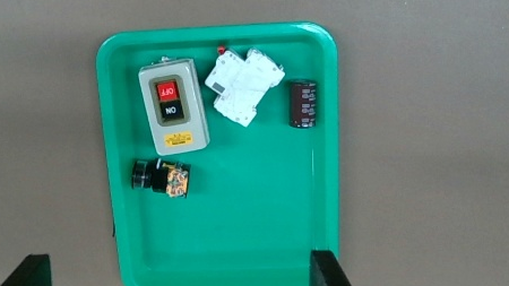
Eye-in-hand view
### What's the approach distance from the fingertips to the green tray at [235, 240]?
37.3 centimeters along the approach axis.

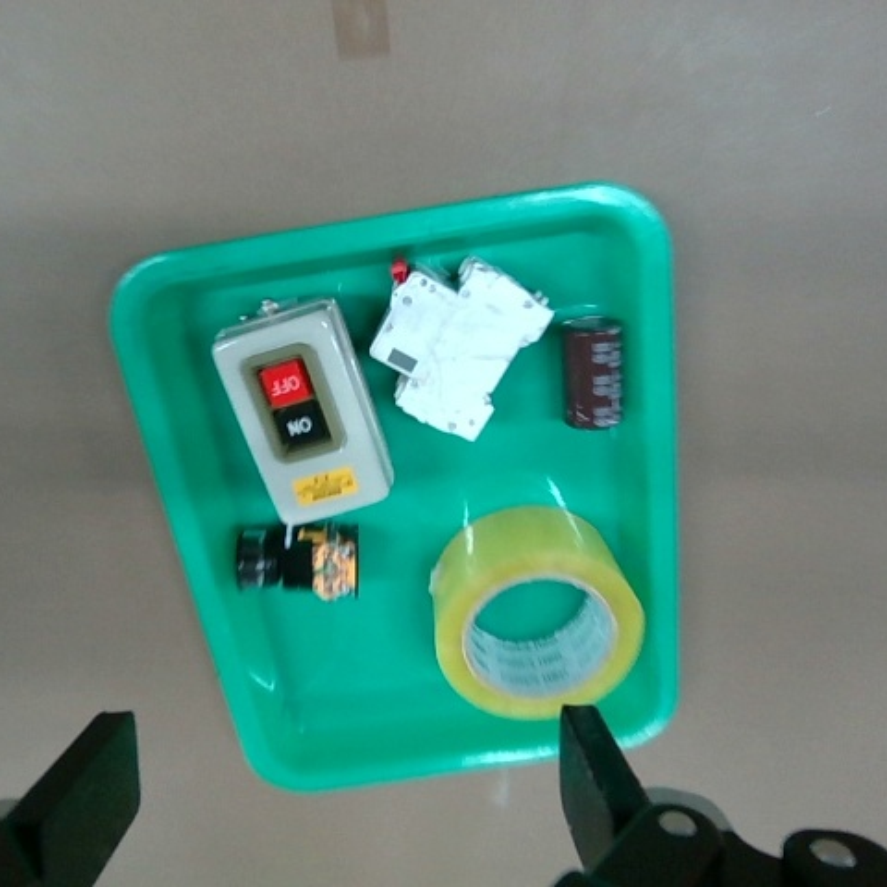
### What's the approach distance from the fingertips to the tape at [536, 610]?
26.5 centimeters along the approach axis.

